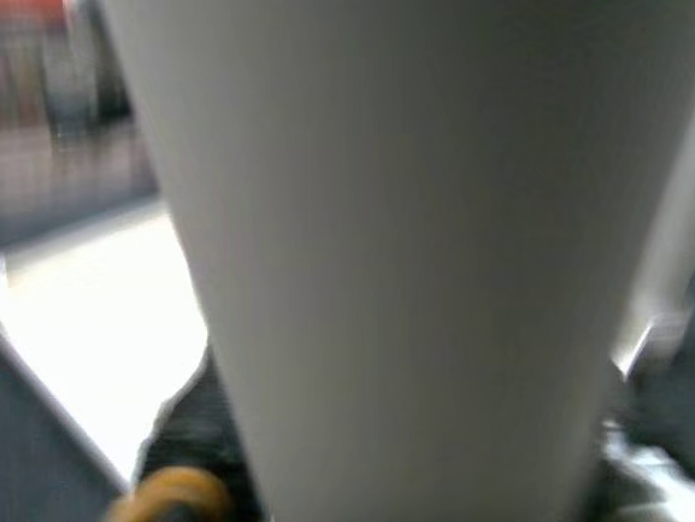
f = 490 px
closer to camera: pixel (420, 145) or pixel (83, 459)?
Pixel (420, 145) is nearer the lens.
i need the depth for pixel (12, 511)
About 29.4 centimetres.
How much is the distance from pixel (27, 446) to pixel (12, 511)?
Roughly 5.1 centimetres in a straight line.
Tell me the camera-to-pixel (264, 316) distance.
It's 5.6 centimetres away.
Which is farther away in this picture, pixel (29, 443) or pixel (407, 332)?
The more distant is pixel (29, 443).
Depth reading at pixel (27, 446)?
About 33.4 centimetres.
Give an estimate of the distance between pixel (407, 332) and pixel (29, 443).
Around 38.5 centimetres, point to point.
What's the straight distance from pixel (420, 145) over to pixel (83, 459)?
About 36.4 centimetres apart.
